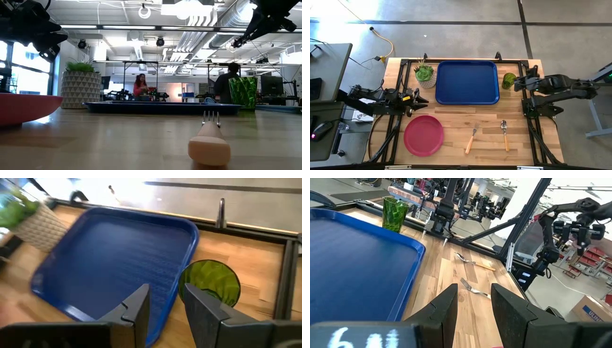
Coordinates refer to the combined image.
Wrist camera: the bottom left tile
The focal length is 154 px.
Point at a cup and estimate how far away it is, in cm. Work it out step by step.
Location: (210, 282)
Edge pixels: (180, 279), (240, 285)
Apparent size = √((240 − 180)² + (285 − 279)²) = 60 px
Physical size ≈ 9.0 cm
Distance from the camera = focal length × physical size / apparent size = 154 × 9.0 / 60 = 23.1 cm
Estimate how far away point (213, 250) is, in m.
0.384
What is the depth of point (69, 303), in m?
0.417
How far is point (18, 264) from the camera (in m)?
0.563
